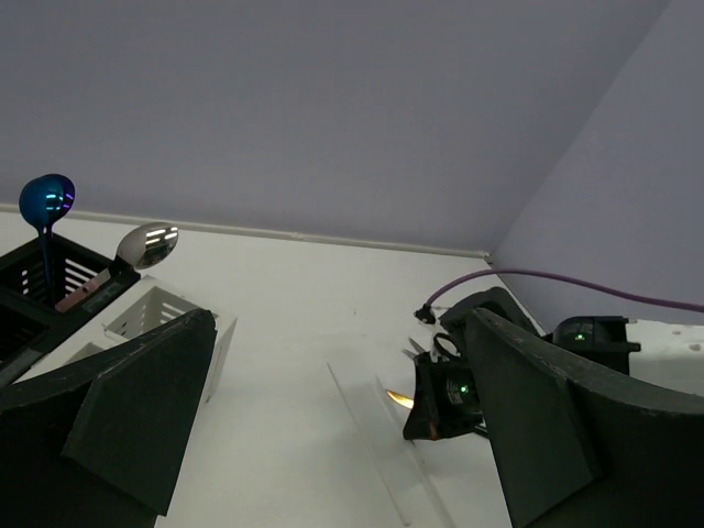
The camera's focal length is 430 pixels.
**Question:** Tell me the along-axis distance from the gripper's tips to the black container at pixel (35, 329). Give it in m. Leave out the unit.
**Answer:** 0.112

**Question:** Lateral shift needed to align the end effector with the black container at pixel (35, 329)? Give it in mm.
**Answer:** left: 271

